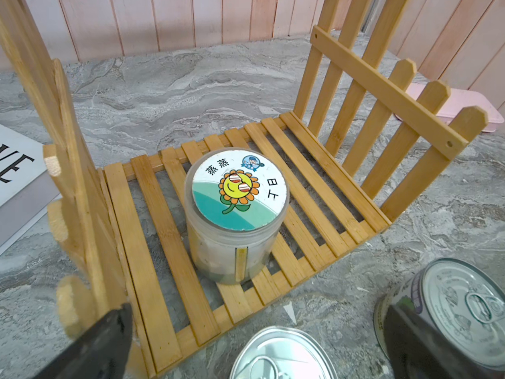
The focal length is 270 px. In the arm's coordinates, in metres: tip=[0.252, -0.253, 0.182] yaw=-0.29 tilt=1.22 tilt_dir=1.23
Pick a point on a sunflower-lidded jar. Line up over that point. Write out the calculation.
Sunflower-lidded jar: at (236, 190)
Spot straight below the gripper: (235, 368)
Offset right in the image: about -0.008 m
Offset up in the image: about 0.097 m
Image right, in the arm's axes = (cos(yaw), sin(yaw)) = (cos(-0.29), sin(-0.29)) = (0.958, -0.286)
Image up, in the arm's axes = (-sin(yaw), cos(yaw)) = (0.286, 0.958)
Move = offset right * image right + offset up * image up = -0.008 * (0.958, -0.286) + 0.097 * (0.286, 0.958) = (0.020, 0.095) m
Target = tip + move = (0.252, -0.253) + (0.020, 0.095) = (0.272, -0.158) m
Distance to move = sqrt(0.020^2 + 0.095^2) = 0.097 m
Lined up already (within 0.02 m)? 0.097 >= 0.02, so no
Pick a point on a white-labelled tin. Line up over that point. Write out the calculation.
White-labelled tin: at (450, 294)
Spot straight below the gripper: (235, 368)
Offset right in the image: about 0.162 m
Offset up in the image: about 0.044 m
Image right, in the arm's axes = (cos(yaw), sin(yaw)) = (cos(-0.29), sin(-0.29)) = (0.958, -0.286)
Image up, in the arm's axes = (-sin(yaw), cos(yaw)) = (0.286, 0.958)
Move = offset right * image right + offset up * image up = 0.162 * (0.958, -0.286) + 0.044 * (0.286, 0.958) = (0.168, -0.004) m
Target = tip + move = (0.252, -0.253) + (0.168, -0.004) = (0.420, -0.257) m
Distance to move = sqrt(0.168^2 + (-0.004)^2) = 0.168 m
Lined up already (within 0.02 m)? 0.168 >= 0.02, so no
